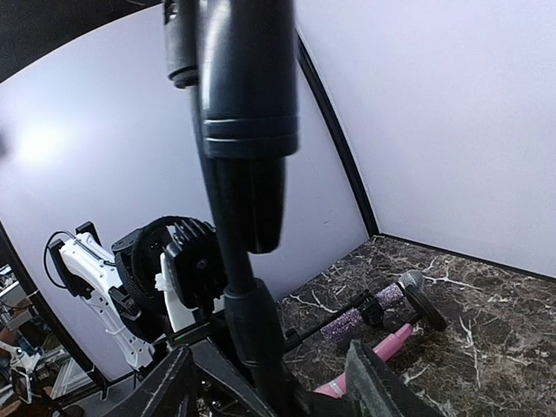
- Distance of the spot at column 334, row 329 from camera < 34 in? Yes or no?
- Yes.
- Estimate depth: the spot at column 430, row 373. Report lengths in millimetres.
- ~401 mm.
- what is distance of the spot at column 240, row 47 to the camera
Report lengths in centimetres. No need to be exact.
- ~8 cm.
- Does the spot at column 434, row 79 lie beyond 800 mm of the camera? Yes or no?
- No.
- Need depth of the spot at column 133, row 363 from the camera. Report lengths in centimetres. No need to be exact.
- ~51 cm.
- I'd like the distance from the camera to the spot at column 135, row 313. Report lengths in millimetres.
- ~285 mm.
